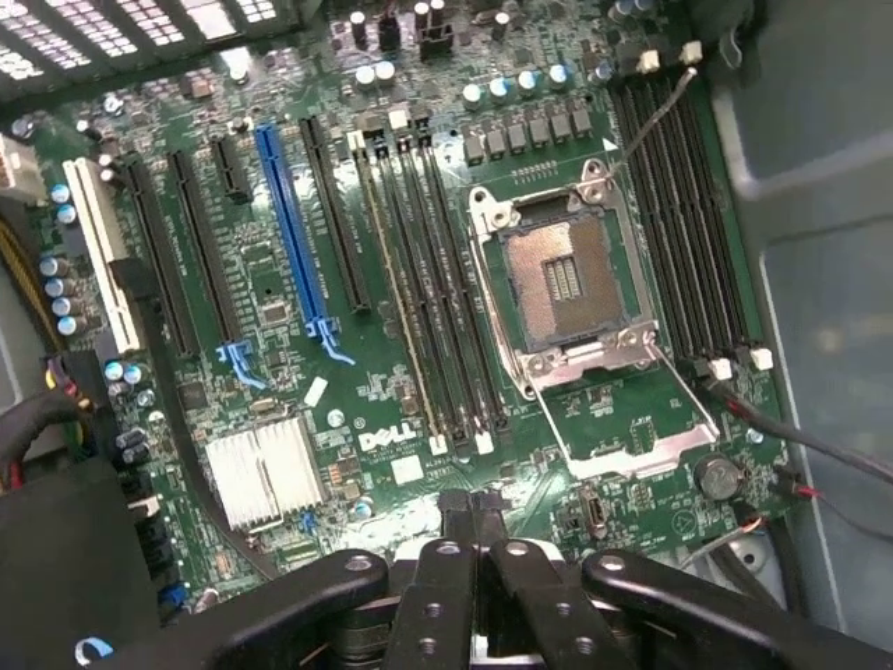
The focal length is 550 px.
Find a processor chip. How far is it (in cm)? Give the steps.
Location: (563, 278)
Edges: (550, 221), (579, 339)
Size in pixels = sqrt((579 - 550)**2 + (339 - 221)**2) = 122 px
Real size ~ 5.7 cm
Distance = focal length * real size / size in pixels = 550 * 5.7 / 122 = 25.7 cm
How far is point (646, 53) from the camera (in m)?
0.239
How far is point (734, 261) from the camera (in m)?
0.266
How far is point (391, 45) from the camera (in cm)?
25.3
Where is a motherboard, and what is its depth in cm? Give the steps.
Location: (392, 254)
Edges: (69, 345), (739, 241)
Size in pixels = sqrt((739 - 69)**2 + (345 - 241)**2) = 678 px
Real size ~ 32.1 cm
Distance = focal length * real size / size in pixels = 550 * 32.1 / 678 = 26.0 cm
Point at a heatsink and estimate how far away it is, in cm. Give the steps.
Location: (265, 466)
Edges: (218, 488), (312, 459)
Size in pixels = sqrt((312 - 218)**2 + (488 - 459)**2) = 98 px
Real size ~ 4.5 cm
Distance = focal length * real size / size in pixels = 550 * 4.5 / 98 = 25.3 cm
